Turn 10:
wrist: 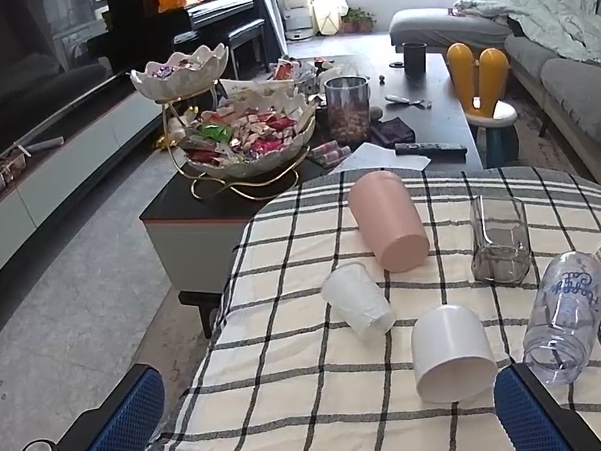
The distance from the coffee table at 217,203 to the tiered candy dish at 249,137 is 14.3 centimetres.
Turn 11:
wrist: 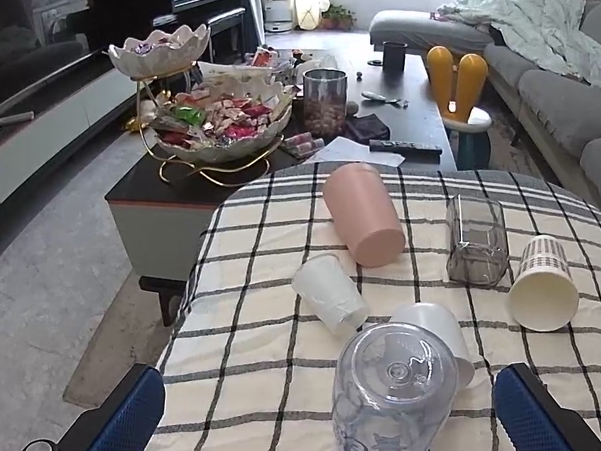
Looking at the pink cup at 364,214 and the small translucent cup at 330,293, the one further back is the pink cup.
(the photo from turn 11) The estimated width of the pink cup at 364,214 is 6.8 centimetres.
